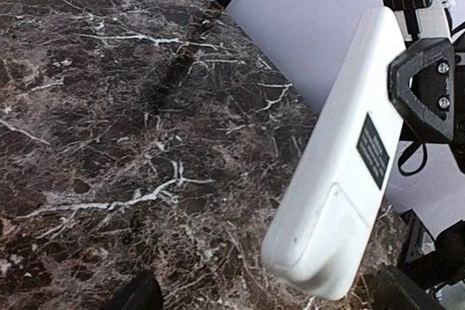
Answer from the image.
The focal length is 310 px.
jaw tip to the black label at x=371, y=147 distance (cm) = 6.5
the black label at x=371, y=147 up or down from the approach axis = up
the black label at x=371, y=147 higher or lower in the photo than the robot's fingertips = higher
